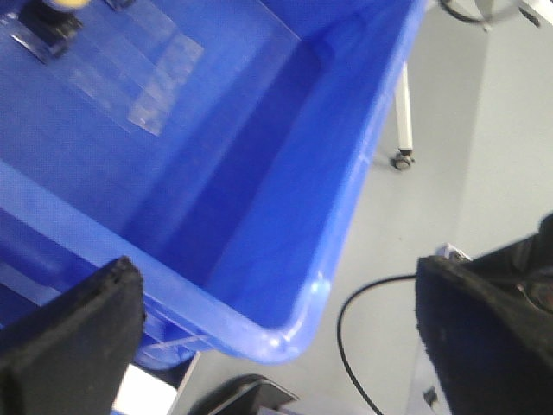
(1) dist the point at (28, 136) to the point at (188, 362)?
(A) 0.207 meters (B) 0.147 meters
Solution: A
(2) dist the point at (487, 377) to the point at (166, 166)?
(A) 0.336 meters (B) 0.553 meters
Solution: A
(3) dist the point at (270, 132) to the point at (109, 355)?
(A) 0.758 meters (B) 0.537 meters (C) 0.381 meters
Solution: C
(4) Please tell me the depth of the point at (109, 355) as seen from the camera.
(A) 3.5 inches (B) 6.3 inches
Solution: A
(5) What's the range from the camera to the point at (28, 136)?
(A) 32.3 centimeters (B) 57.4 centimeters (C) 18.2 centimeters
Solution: A
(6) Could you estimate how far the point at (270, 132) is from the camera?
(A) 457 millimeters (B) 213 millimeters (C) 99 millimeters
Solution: A
